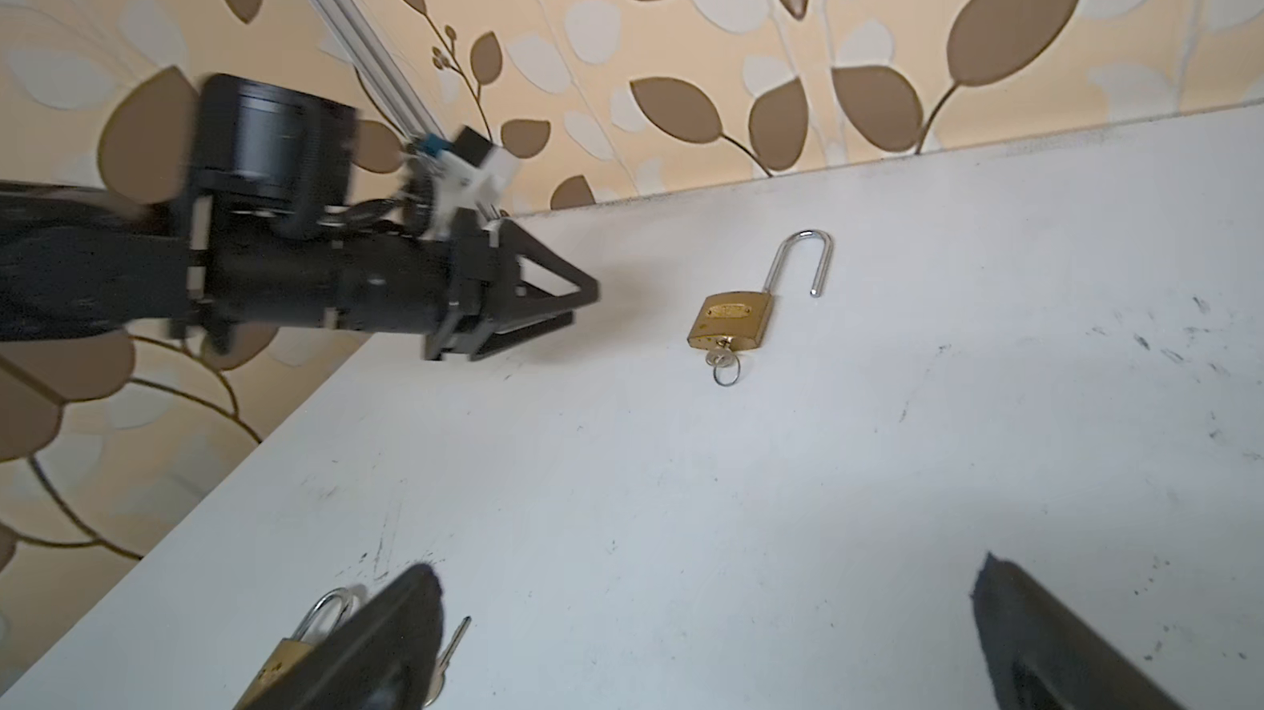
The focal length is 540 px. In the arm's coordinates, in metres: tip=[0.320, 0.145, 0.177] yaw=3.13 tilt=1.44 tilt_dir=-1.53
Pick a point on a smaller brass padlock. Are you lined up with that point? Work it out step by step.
Smaller brass padlock: pixel (731, 318)
Where the gripper would land if lowered straight down: below the picture
Gap right in the picture ≈ -0.037 m
Gap up in the picture ≈ 0.269 m
Picture right, in the arm's axes = (cos(yaw), sin(yaw)) = (cos(3.13), sin(3.13)) = (-1.000, 0.012)
Picture up, in the arm's axes = (-sin(yaw), cos(yaw)) = (-0.012, -1.000)
Move = gap right · picture right + gap up · picture up = -0.037 · (-1.000, 0.012) + 0.269 · (-0.012, -1.000) = (0.034, -0.269) m
Target = tip + move = (0.320, 0.145) + (0.034, -0.269) = (0.354, -0.124) m
Length of the move = √(0.034² + (-0.269)²) = 0.271 m
Lined up (within 0.02 m)? 0.271 ≥ 0.02, so no
